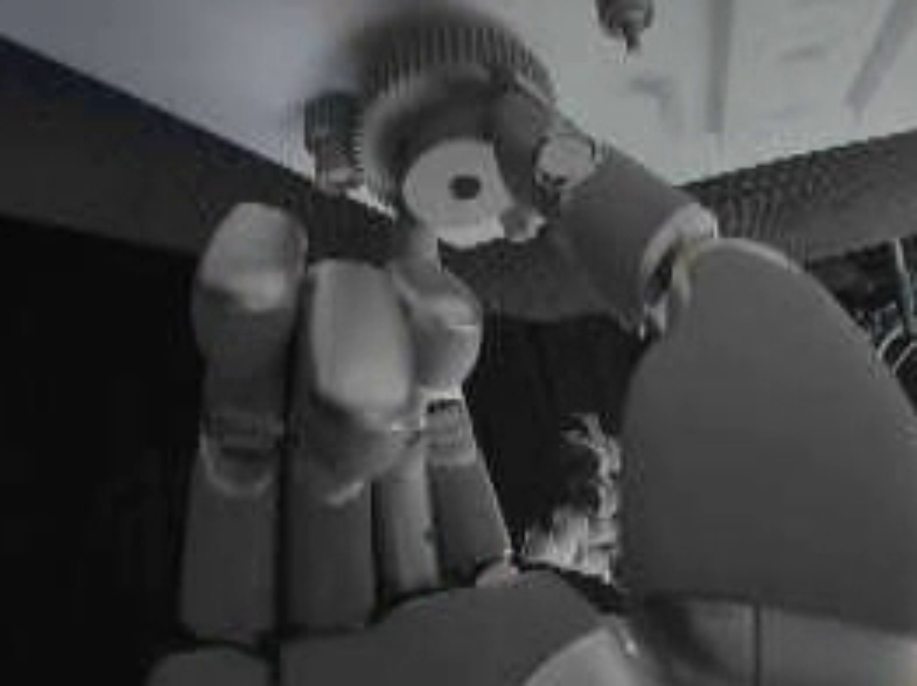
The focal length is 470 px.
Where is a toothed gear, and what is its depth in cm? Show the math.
Pixel: (425, 71)
Endpoints: (357, 138), (512, 35)
Apparent size = sqrt((512 - 357)^2 + (138 - 35)^2) = 186 px
Physical size ≈ 4.8 cm
Depth = focal length * physical size / apparent size = 470 * 4.8 / 186 = 12.1 cm
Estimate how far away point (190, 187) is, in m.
0.17
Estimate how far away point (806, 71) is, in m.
0.14
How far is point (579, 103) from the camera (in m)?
0.17
